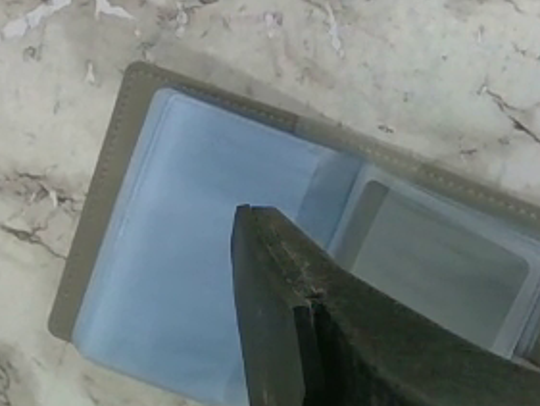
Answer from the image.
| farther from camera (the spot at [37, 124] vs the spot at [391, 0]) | the spot at [37, 124] |
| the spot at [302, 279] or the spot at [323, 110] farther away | the spot at [323, 110] |
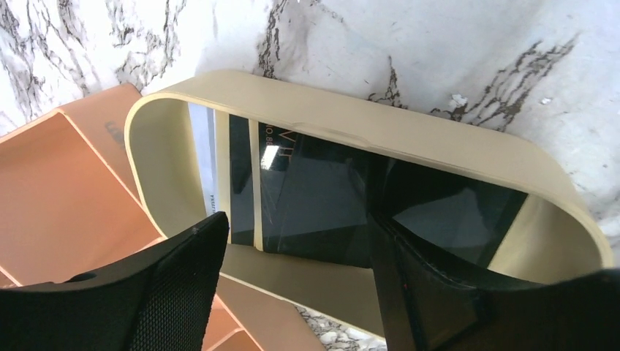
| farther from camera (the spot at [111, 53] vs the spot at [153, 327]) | the spot at [111, 53] |
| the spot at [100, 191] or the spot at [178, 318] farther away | the spot at [100, 191] |
